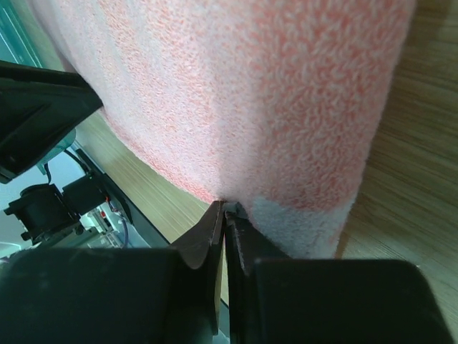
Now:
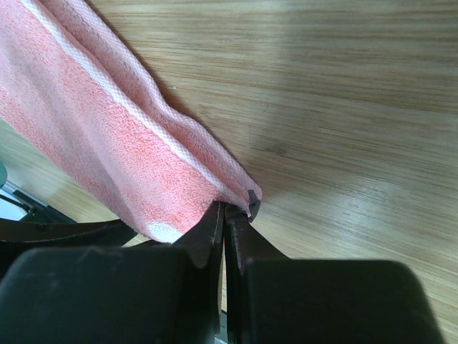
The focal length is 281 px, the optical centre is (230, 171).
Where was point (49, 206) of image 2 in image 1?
[105, 173]
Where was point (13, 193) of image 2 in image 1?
[76, 151]
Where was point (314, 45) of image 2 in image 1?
out of view
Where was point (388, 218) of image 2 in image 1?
out of view
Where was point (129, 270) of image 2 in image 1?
on the gripper
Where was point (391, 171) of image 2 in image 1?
out of view
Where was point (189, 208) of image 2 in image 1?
hidden
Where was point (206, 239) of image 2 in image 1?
on the gripper
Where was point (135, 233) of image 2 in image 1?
hidden
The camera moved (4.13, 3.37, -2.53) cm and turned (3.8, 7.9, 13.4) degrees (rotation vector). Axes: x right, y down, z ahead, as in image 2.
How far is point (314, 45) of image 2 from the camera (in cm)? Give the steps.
Same point in image 1: out of view, so can't triangulate
Estimated depth: about 7.9 cm
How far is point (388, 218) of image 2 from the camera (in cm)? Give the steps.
Same point in image 1: out of view, so can't triangulate
Estimated depth: about 10.3 cm
